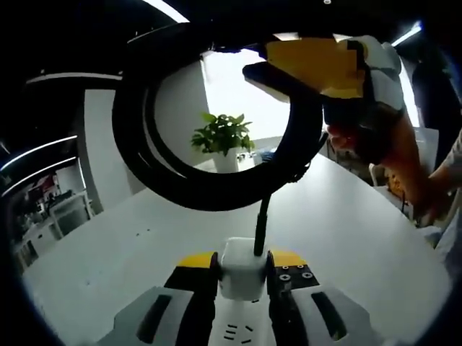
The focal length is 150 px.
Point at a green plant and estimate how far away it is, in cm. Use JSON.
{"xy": [225, 132], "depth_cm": 78.2}
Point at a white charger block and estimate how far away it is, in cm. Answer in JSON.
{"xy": [242, 280], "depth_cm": 8.9}
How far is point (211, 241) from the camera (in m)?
0.256
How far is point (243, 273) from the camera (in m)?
0.088
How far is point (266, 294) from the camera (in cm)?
13.5
